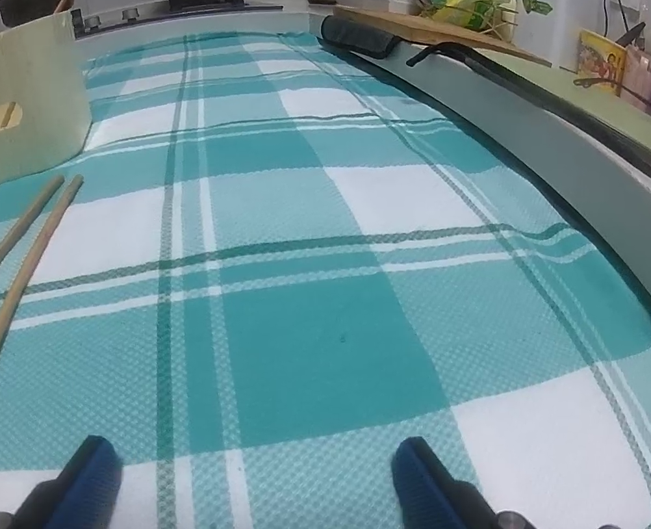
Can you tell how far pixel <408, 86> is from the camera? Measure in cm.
Depth: 45.0 centimeters.
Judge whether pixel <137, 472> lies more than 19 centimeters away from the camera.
No
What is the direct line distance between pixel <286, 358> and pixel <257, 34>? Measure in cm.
75.3 centimeters or so.
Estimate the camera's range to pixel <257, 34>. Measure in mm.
I'd say 698 millimeters.
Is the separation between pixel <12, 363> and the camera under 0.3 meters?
Yes
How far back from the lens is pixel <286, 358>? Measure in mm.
Around 142 millimeters.
